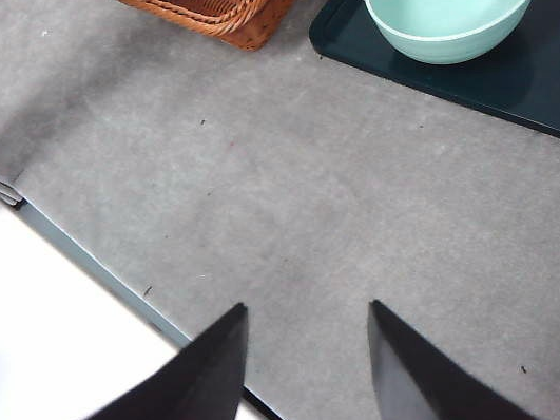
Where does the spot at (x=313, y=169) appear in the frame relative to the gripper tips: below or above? above
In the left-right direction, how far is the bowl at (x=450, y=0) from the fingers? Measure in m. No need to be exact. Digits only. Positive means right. 0.12
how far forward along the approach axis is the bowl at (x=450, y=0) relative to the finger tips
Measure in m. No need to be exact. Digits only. 0.32
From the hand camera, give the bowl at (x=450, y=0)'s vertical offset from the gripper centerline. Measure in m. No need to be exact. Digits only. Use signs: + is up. 0.09
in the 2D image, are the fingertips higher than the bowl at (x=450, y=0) no
